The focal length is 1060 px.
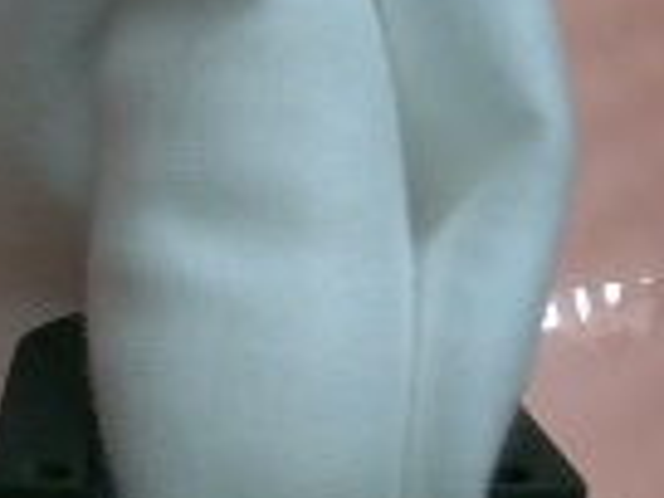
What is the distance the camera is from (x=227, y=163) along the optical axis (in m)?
0.072

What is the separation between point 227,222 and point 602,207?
12.0 cm

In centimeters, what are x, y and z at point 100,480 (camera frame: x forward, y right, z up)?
(7.6, -1.7, -1.7)

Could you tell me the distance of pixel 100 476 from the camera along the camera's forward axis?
7.6cm

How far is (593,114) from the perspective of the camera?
0.186 metres

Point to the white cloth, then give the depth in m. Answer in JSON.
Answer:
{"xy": [285, 285], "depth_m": 0.070}

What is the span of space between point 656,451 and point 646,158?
0.158ft

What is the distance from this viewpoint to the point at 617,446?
168 millimetres

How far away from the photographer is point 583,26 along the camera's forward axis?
0.191 meters

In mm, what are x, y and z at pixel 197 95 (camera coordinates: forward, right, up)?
(73, -9, 10)

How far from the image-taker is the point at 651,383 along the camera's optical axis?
0.173 metres

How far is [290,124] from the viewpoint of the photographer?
7.3 centimetres

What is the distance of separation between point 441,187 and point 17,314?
2.06 inches

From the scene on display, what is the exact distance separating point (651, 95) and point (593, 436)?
0.060 meters

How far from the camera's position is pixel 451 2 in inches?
3.09
